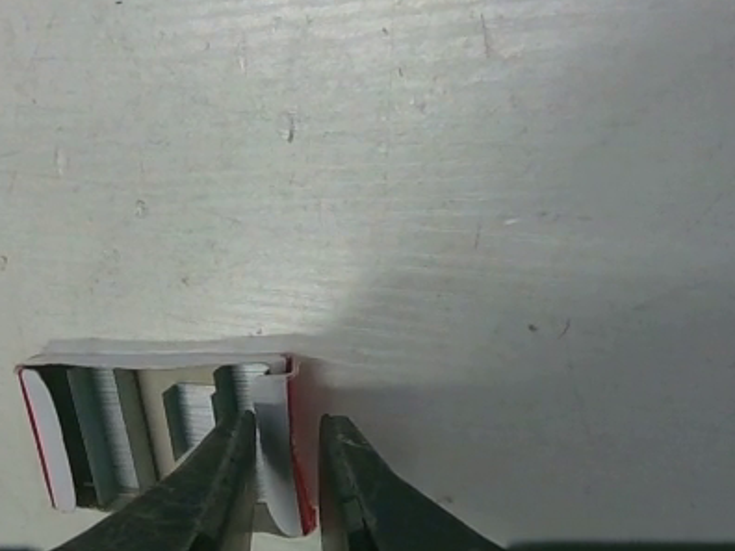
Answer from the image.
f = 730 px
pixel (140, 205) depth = 15.3 cm.
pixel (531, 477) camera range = 14.4 cm.
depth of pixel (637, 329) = 13.2 cm.
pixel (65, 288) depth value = 16.4 cm.
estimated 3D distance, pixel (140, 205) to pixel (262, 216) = 2.8 cm.
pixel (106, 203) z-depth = 15.5 cm.
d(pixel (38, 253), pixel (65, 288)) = 1.0 cm.
